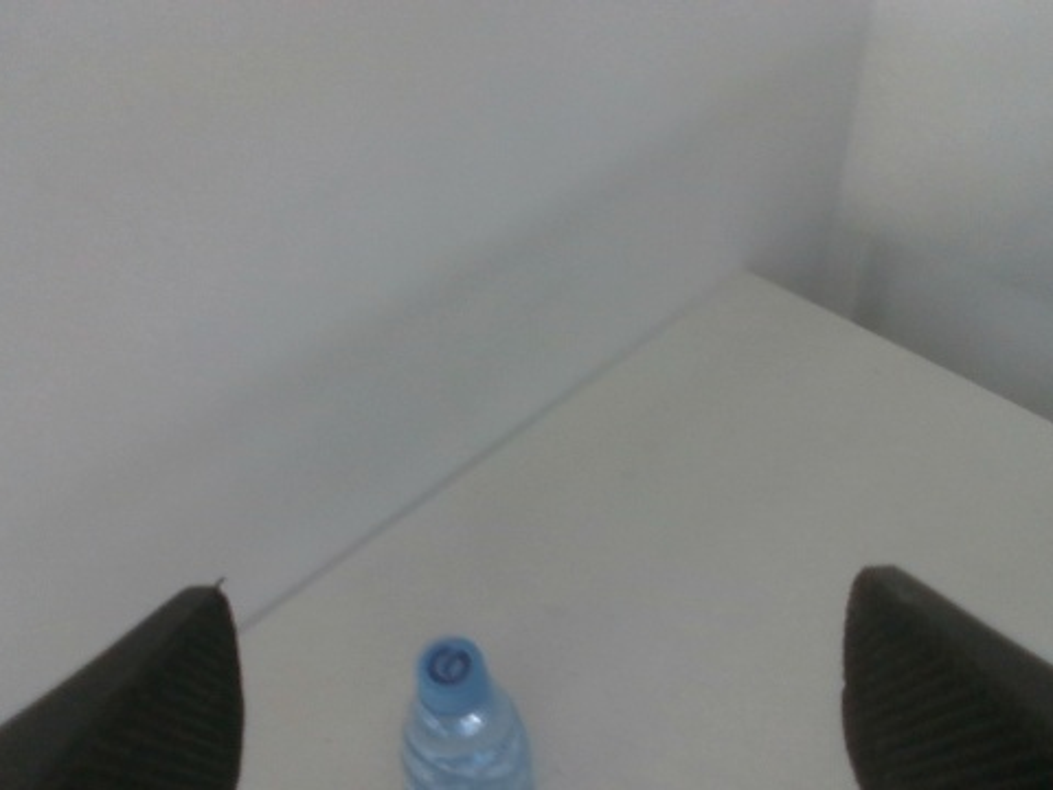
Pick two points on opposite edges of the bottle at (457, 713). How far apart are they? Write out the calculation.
True size: about 5.2 cm
Edges: (409, 713), (516, 713)
Apparent size = 516 - 409 = 107 px
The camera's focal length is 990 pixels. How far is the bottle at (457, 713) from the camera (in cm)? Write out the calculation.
Distance from the camera = focal length * true size / apparent size = 990 * 5.2 / 107 = 48.1 cm
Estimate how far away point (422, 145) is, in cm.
56.5
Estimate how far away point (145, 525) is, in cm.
56.8
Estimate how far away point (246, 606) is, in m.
0.66
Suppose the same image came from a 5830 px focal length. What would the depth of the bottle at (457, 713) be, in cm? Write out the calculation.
Distance from the camera = focal length * true size / apparent size = 5830 * 5.2 / 107 = 283.3 cm
